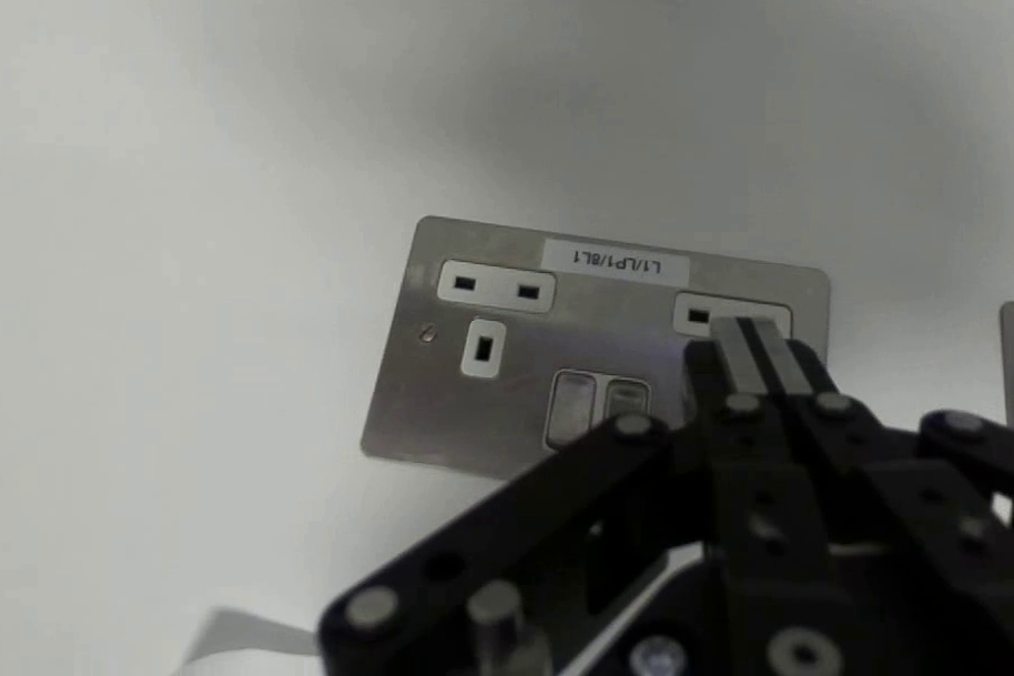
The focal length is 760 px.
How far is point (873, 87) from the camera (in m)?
0.30
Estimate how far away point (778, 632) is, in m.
0.07
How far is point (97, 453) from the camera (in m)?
0.24
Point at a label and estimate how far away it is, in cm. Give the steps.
Pixel: (568, 255)
Edge pixels: (543, 253), (689, 272)
Span in the image = sqrt((689 - 543)^2 + (272 - 253)^2) = 147 px
Actual span ≈ 5.1 cm
Depth = focal length * actual span / span in the image = 760 * 5.1 / 147 = 26.4 cm
